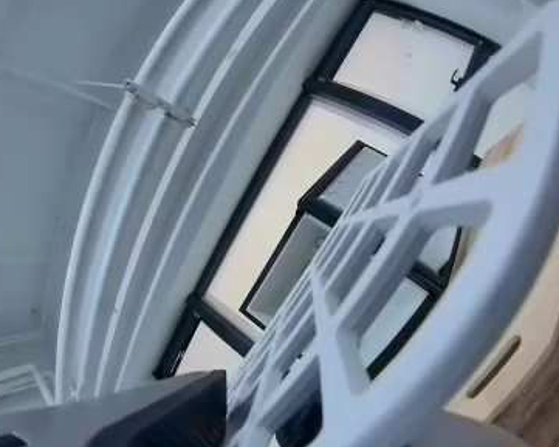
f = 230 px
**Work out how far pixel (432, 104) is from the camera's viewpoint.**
about 1.17 m

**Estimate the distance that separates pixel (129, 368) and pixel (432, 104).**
about 2.72 m

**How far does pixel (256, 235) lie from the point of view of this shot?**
about 1.49 m

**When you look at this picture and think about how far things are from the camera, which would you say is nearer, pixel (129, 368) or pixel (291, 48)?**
pixel (291, 48)

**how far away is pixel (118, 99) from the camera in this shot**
about 1.45 m

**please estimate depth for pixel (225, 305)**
about 1.53 m

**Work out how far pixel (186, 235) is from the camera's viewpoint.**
about 1.29 m

